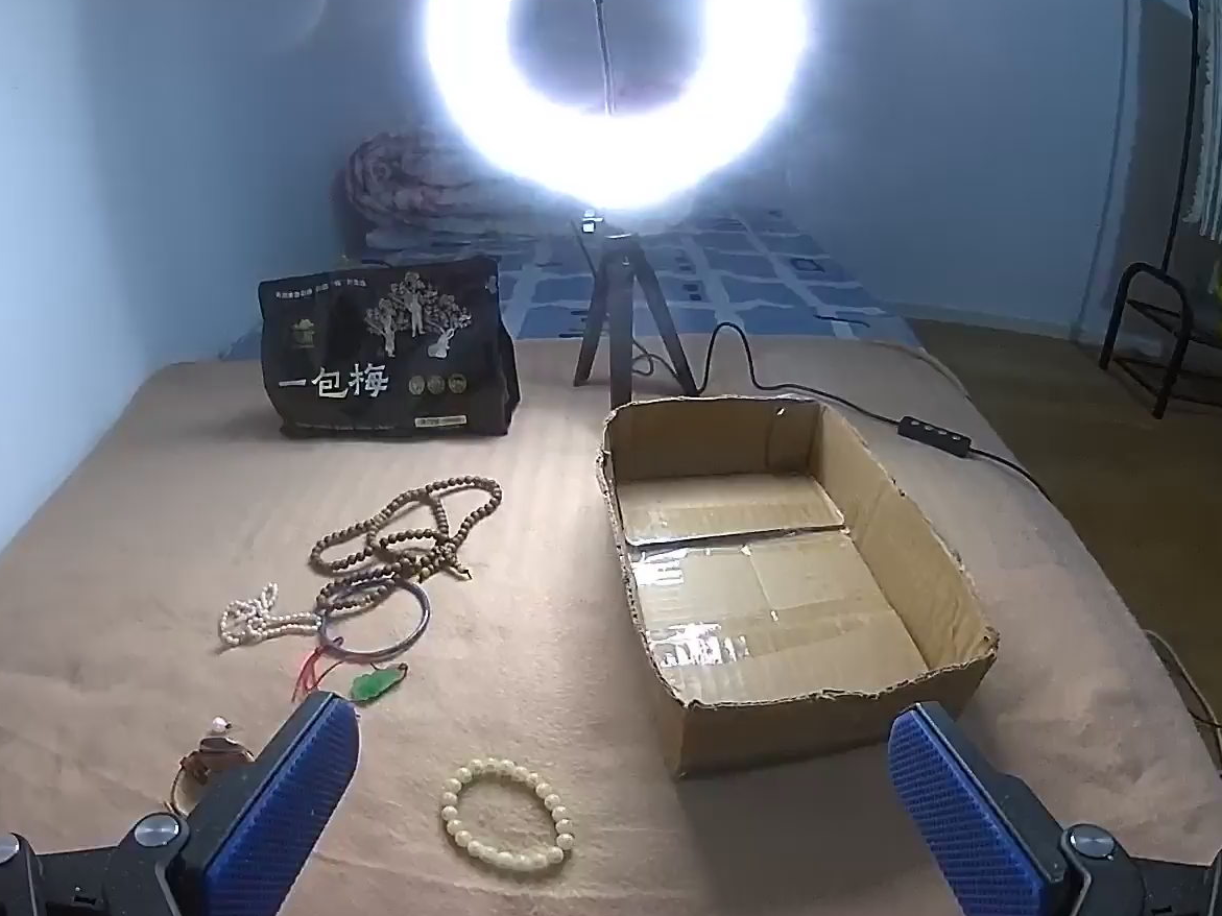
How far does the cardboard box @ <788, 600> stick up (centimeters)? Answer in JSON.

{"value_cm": 6.8}

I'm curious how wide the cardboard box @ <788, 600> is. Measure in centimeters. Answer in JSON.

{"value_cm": 18.8}

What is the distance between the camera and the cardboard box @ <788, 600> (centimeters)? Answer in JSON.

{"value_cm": 38.1}

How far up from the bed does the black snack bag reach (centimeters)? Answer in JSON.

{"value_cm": 13.8}

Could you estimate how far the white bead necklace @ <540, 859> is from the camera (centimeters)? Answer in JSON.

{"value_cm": 25.5}

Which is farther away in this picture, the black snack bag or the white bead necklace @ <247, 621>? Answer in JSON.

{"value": "black snack bag"}

